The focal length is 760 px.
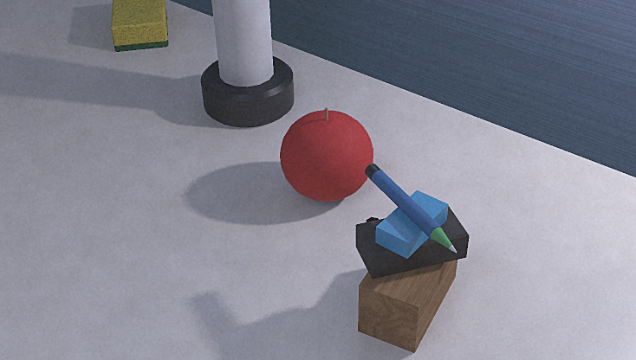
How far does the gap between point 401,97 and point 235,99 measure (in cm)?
16.5

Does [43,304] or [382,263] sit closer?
[382,263]

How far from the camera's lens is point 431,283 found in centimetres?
47.8

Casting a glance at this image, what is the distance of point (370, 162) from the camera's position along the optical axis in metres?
0.588

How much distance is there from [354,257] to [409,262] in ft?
0.278

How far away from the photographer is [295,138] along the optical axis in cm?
57.8

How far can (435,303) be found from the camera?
1.654 ft

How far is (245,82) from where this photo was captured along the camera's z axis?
68.5 cm

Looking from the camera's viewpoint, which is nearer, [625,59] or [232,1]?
[232,1]

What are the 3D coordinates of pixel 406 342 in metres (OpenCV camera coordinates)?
(0.056, 0.103, 0.486)

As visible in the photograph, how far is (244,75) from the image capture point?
680 mm

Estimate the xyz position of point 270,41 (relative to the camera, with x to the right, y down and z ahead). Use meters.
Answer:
(-0.042, -0.124, 0.682)

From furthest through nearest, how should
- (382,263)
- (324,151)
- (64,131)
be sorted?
(64,131), (324,151), (382,263)

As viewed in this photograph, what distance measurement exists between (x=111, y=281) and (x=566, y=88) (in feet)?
1.660

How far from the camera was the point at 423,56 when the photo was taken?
0.897 meters

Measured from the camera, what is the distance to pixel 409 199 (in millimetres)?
473

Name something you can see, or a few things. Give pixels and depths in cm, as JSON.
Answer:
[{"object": "block", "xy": [405, 229], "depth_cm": 46.6}, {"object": "pen", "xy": [408, 206], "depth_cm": 47.0}, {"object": "sponge", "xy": [139, 21], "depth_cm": 80.9}]

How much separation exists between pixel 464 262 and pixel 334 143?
0.129 m
